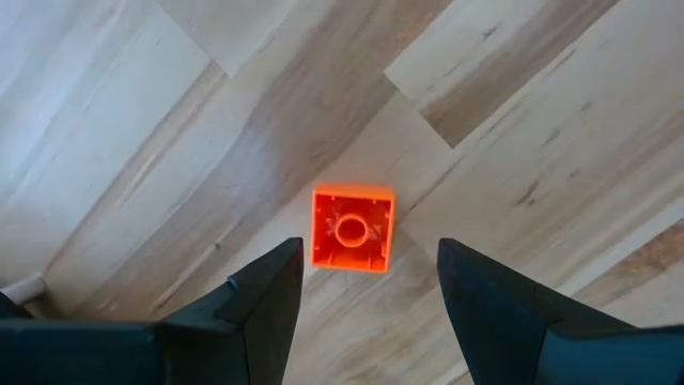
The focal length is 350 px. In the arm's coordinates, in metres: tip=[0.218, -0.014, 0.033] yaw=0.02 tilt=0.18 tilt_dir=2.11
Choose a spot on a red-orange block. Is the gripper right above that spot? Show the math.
Red-orange block: at (353, 227)
Where the gripper would land: (376, 227)
Error right in the image: about -0.009 m
Error up in the image: about -0.001 m
Image right, in the arm's axes = (cos(yaw), sin(yaw)) = (cos(0.02), sin(0.02)) = (1.000, 0.020)
Image up, in the arm's axes = (-sin(yaw), cos(yaw)) = (-0.020, 1.000)
Move = error right * image right + error up * image up = -0.009 * (1.000, 0.020) + (-0.001) * (-0.020, 1.000) = (-0.009, -0.001) m
New position = tip + move = (0.218, -0.014) + (-0.009, -0.001) = (0.209, -0.015) m
Length of the move = sqrt((-0.009)^2 + (-0.001)^2) = 0.009 m
Lined up (within 0.02 m)? 0.009 < 0.02, so yes
